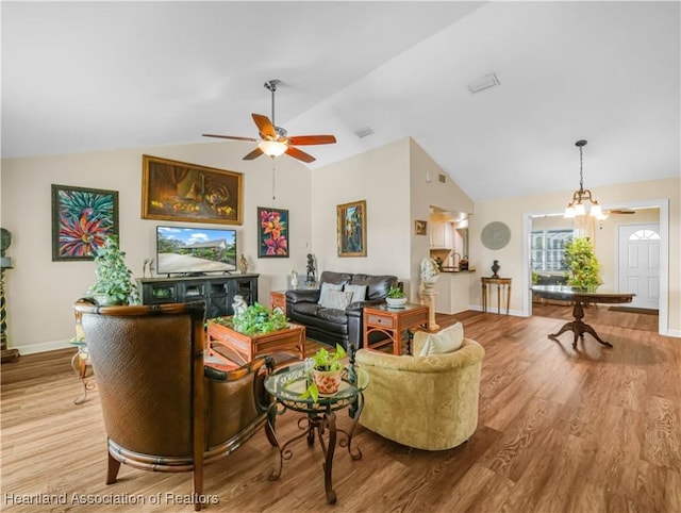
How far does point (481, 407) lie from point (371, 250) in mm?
3514

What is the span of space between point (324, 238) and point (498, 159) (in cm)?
364

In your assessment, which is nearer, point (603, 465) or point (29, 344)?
point (603, 465)

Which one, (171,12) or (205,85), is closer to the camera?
(171,12)

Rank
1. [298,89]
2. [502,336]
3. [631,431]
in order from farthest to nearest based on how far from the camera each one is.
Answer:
1. [502,336]
2. [298,89]
3. [631,431]

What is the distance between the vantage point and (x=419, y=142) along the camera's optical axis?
5.32m

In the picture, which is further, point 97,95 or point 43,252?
point 43,252

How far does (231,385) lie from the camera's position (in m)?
1.72

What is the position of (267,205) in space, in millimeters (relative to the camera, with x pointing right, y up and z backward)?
(-1496, 1037, -6383)

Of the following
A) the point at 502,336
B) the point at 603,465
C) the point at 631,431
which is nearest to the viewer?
the point at 603,465

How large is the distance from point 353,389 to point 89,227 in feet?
15.7

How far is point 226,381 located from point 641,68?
15.9 ft

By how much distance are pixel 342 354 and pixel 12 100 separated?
3.47 m

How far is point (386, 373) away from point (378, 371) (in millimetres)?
65

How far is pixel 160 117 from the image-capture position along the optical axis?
378cm

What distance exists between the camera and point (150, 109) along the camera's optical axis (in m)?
3.47

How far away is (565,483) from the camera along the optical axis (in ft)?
5.87

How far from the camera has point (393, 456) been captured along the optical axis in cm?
205

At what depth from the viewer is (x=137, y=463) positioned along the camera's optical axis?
5.28 feet

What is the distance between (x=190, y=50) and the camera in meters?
2.55

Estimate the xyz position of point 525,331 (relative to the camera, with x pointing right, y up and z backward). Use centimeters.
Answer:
(303, -123, -510)

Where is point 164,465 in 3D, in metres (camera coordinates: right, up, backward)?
(-0.90, -1.06, -1.58)

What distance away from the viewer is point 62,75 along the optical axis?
245 centimetres
